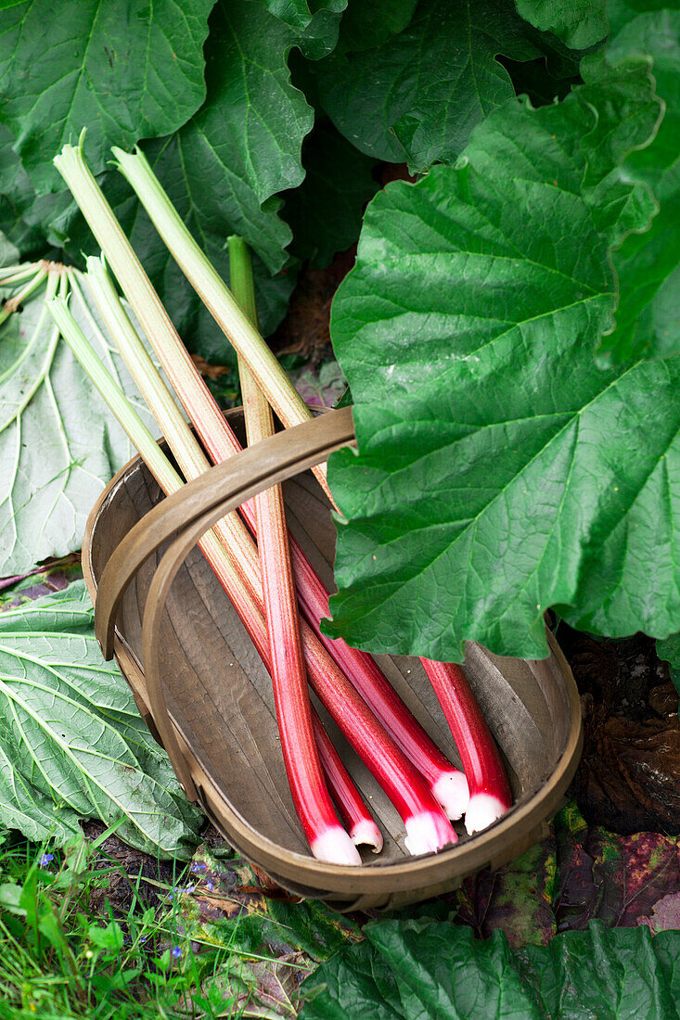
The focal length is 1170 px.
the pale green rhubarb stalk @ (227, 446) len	55.7 cm.
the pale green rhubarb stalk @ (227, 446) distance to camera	83.9 cm.
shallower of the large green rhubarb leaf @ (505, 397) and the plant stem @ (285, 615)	The large green rhubarb leaf.
